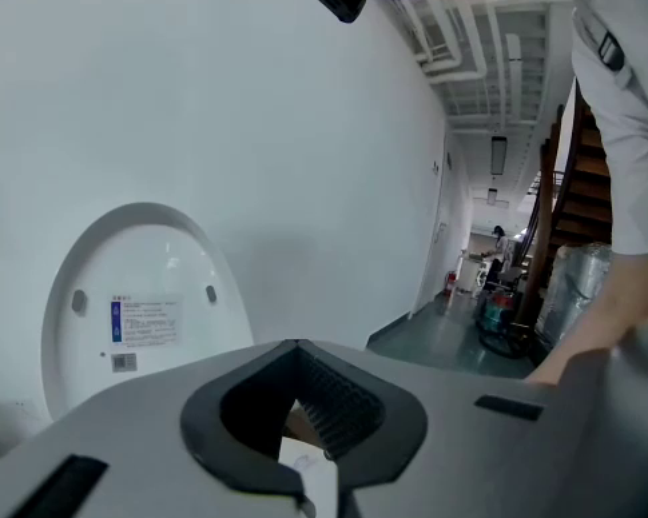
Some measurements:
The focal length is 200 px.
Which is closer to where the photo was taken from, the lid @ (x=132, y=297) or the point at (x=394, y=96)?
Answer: The lid @ (x=132, y=297)
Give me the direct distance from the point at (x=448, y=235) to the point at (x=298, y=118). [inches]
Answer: 101.1 inches
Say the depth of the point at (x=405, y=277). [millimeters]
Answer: 1529 millimeters
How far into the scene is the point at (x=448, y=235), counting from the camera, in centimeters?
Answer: 246.3 centimeters
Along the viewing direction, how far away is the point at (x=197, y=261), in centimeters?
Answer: 38.9 centimeters
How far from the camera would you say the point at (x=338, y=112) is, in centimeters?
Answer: 64.6 centimeters
